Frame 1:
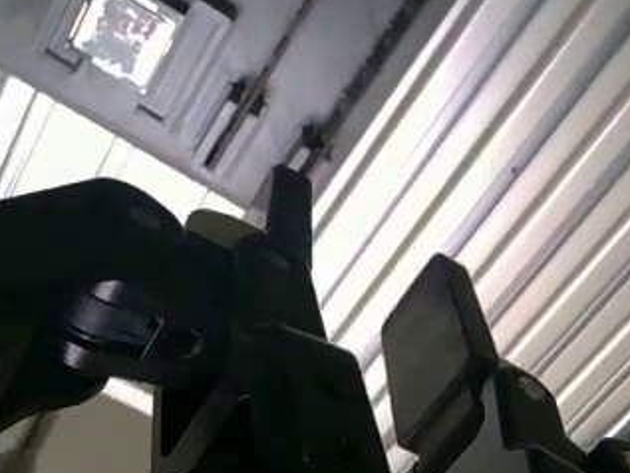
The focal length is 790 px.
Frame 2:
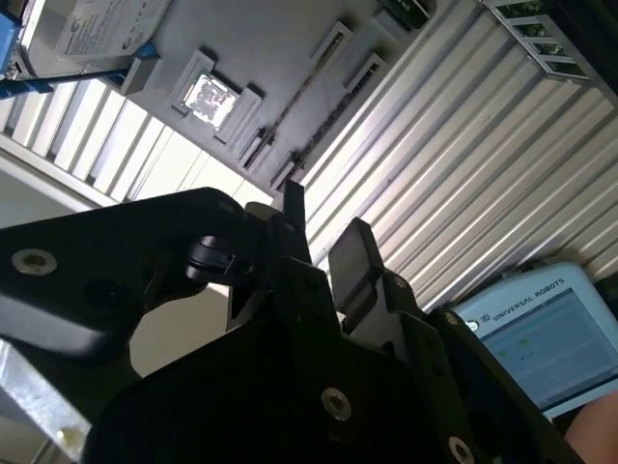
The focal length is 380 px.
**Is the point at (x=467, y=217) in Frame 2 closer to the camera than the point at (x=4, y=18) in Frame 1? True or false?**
False.

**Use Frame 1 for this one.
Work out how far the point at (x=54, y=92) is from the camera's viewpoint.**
~34.4 cm.

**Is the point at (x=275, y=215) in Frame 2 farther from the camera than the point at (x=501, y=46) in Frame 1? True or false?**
False.

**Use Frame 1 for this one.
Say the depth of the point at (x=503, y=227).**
~37.4 cm.

